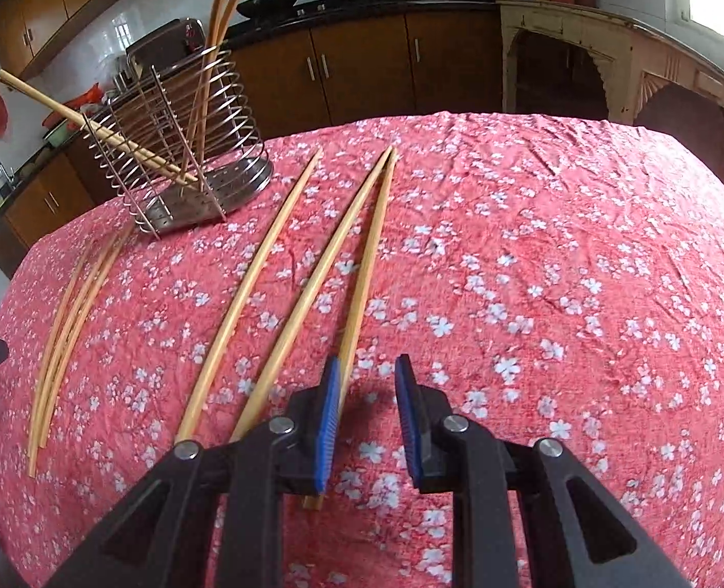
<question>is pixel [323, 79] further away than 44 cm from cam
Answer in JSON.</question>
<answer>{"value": true}</answer>
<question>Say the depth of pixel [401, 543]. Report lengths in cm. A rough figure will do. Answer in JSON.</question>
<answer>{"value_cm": 9}</answer>
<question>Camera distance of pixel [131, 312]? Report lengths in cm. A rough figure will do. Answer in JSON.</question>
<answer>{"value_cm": 19}</answer>
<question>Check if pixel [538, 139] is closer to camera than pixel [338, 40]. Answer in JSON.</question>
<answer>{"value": true}</answer>
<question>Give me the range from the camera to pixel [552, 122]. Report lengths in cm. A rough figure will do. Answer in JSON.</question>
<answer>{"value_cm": 28}</answer>
